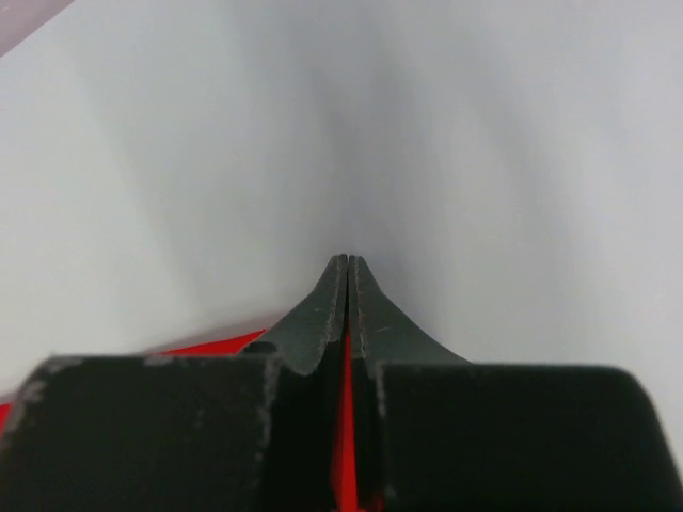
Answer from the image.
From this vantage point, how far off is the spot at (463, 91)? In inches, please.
5.6 in.

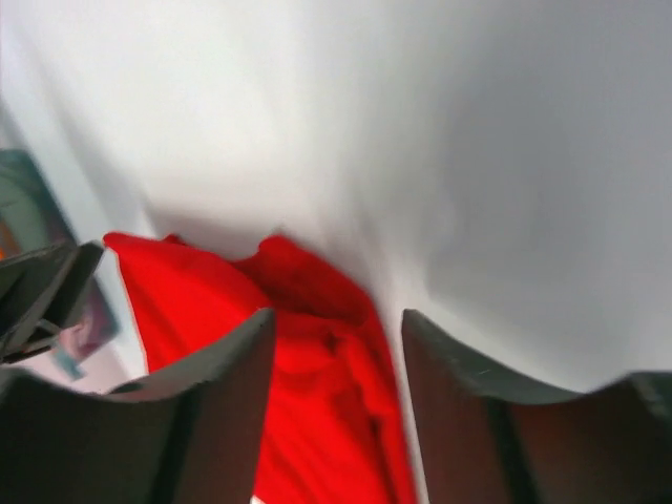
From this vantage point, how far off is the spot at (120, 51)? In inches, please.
9.6 in.

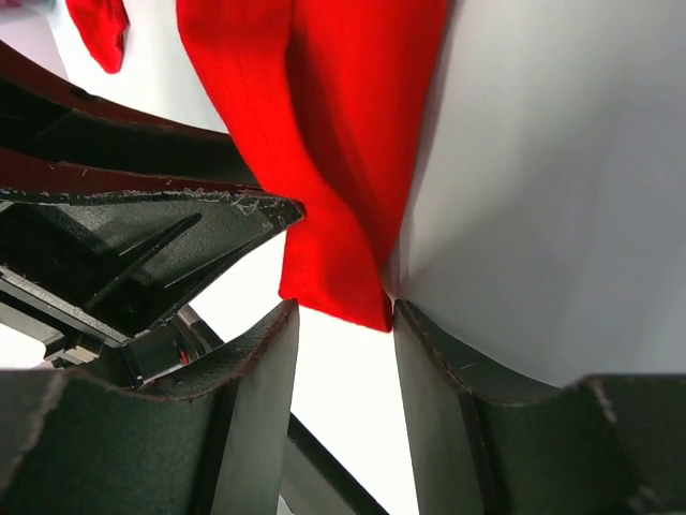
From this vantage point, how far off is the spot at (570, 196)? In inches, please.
3.7 in.

